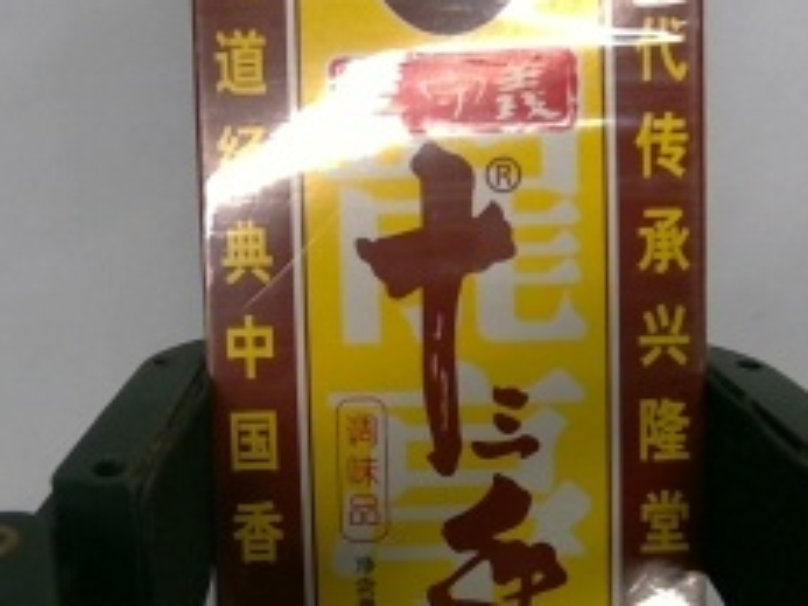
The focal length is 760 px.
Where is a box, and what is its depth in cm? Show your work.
Pixel: (452, 71)
Endpoints: (207, 309), (701, 303)
Size in the image = √((701 - 207)² + (309 - 303)²) = 494 px
True size ≈ 5.2 cm
Depth = focal length × true size / size in the image = 760 × 5.2 / 494 = 8.0 cm
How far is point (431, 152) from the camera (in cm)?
7.9
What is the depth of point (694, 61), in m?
0.08
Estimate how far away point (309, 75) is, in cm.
7.8
